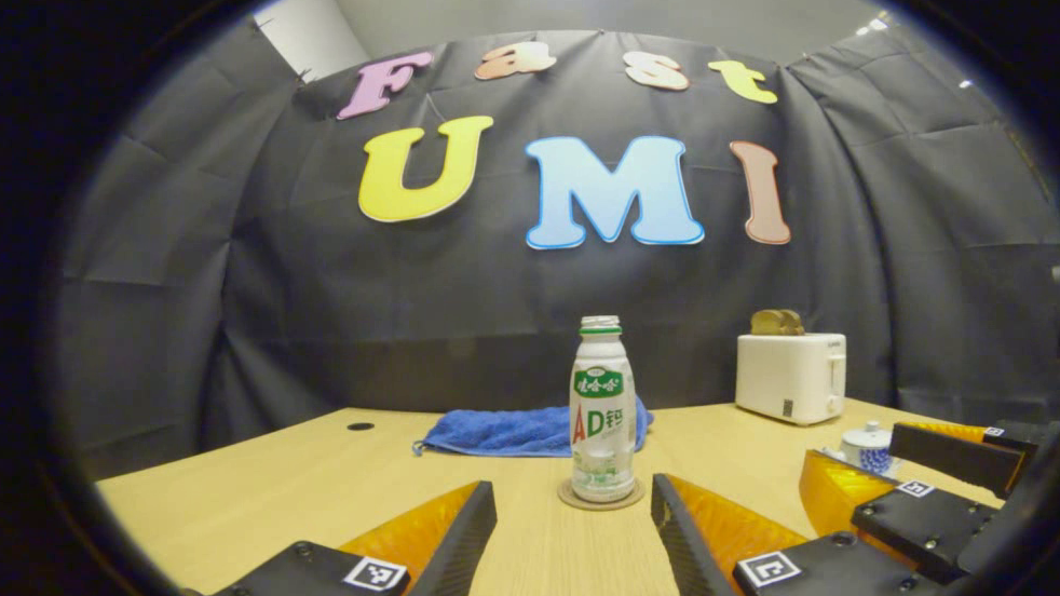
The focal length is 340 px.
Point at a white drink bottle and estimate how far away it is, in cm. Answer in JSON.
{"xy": [600, 415], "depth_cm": 31.4}
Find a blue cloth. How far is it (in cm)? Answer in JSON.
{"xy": [504, 432], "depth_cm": 51.3}
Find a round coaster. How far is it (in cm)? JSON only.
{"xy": [602, 505], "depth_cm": 31.8}
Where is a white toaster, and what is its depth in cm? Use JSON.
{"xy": [791, 376], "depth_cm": 49.0}
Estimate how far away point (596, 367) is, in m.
0.315
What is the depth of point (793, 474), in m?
0.315
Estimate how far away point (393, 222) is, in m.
0.686
